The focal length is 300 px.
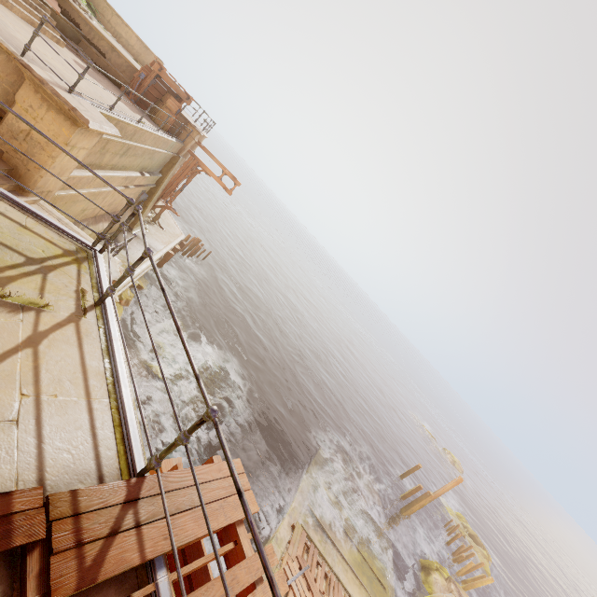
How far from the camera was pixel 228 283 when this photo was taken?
3228cm

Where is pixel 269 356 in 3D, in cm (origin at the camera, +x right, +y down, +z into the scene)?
(-264, 524, 2684)

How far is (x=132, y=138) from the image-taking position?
10953 millimetres

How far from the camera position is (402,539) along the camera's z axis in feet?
72.2

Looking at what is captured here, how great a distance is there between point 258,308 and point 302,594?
26146 millimetres

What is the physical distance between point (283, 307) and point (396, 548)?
28889mm

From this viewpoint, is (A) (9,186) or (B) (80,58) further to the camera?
(B) (80,58)

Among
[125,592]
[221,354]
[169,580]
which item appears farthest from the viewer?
[221,354]

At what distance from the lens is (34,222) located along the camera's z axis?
3.96 metres

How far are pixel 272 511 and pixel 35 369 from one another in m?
14.5

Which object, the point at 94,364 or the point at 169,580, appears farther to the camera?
the point at 94,364

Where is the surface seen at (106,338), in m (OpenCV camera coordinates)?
(-2.24, 0.46, 3.49)

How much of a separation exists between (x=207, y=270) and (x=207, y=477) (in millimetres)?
28673

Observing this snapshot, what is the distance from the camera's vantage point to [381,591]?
14.7 metres

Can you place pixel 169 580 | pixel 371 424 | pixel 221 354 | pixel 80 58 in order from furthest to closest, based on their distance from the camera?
pixel 371 424 > pixel 221 354 > pixel 80 58 > pixel 169 580

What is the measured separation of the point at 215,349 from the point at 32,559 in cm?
1954

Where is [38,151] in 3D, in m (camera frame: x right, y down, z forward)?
(-5.81, -3.29, 6.68)

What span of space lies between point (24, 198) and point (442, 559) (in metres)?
35.1

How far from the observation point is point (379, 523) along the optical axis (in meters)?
20.8

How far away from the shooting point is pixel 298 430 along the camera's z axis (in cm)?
2166

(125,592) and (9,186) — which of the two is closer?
(125,592)

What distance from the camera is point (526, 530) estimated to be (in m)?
70.1

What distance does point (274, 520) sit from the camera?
13.4 m
